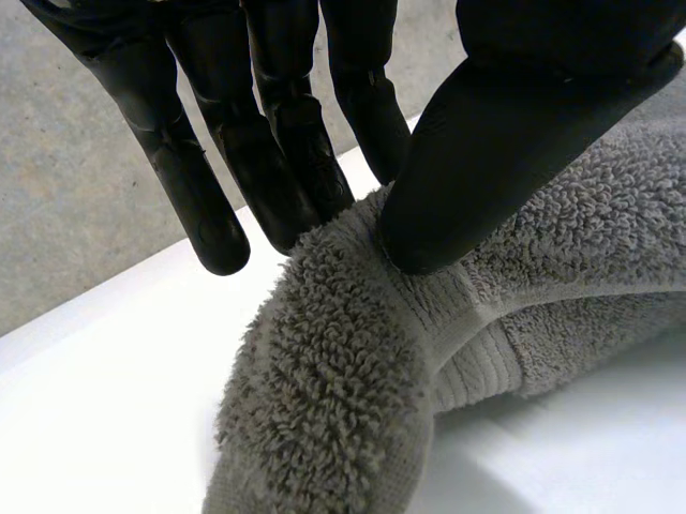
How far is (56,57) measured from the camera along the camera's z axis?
20.19 inches

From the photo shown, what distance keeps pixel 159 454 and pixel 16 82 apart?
1.673 feet

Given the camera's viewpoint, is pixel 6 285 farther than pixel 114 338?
Yes

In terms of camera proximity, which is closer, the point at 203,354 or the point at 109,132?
the point at 203,354

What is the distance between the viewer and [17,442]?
30.3 centimetres

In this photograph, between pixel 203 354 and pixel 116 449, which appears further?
pixel 203 354

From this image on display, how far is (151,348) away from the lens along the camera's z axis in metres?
0.353

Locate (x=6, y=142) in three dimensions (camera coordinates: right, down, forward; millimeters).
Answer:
(-410, -143, 507)

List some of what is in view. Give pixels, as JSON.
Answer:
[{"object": "towel", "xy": [354, 365]}]

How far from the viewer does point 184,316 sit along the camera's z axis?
1.259ft

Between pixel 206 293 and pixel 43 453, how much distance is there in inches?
6.98

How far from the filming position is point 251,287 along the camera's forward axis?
38.9 cm

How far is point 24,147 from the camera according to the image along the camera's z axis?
1.694ft

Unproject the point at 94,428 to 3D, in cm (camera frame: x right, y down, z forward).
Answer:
(-16.6, 11.3, 27.9)

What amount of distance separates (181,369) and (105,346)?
0.137 metres

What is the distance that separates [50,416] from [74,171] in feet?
1.161

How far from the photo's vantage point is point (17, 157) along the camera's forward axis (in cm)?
51.5

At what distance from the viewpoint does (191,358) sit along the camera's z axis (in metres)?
0.314
